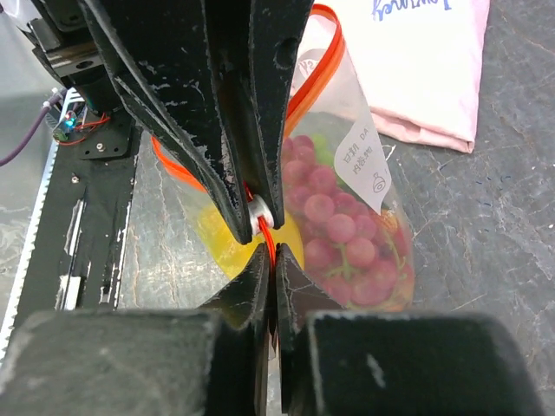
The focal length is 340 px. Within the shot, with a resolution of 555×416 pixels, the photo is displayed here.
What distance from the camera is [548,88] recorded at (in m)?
0.432

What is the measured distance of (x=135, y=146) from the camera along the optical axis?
0.452 meters

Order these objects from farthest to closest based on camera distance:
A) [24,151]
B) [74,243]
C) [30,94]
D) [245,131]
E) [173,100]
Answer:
[30,94] → [24,151] → [74,243] → [245,131] → [173,100]

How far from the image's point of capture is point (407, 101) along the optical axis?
16.10 inches

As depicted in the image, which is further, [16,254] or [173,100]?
[16,254]

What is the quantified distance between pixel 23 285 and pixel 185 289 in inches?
7.46

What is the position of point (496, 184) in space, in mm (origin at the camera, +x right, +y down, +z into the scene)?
(251, -29, 385)

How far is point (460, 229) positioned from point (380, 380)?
38.6 cm

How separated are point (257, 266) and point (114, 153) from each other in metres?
0.398

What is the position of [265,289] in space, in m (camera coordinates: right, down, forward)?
(-0.003, 0.023, 0.095)

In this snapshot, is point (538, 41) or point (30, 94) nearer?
point (538, 41)

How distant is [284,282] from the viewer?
0.098m

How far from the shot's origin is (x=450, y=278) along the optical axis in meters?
0.347

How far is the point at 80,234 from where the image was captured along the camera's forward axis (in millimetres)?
403

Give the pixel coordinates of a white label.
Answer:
(364,160)

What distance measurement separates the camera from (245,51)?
87mm

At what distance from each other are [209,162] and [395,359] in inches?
3.28

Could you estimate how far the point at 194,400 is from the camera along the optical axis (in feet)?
0.096
